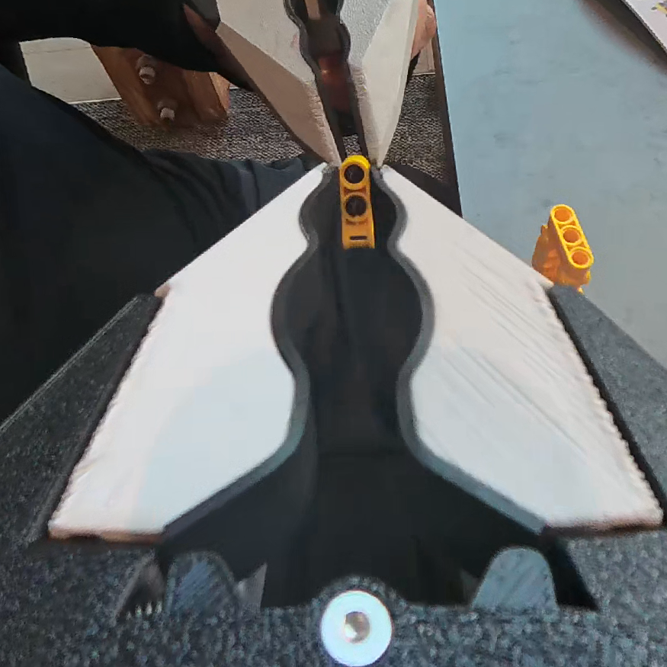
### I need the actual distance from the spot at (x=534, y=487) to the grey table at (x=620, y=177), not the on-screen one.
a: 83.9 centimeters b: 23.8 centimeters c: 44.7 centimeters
b: 23.8 centimeters

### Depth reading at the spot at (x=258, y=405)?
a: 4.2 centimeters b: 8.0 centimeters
b: 8.0 centimeters

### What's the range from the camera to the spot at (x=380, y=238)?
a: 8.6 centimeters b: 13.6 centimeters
b: 13.6 centimeters

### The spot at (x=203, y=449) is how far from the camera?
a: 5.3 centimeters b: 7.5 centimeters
b: 7.5 centimeters

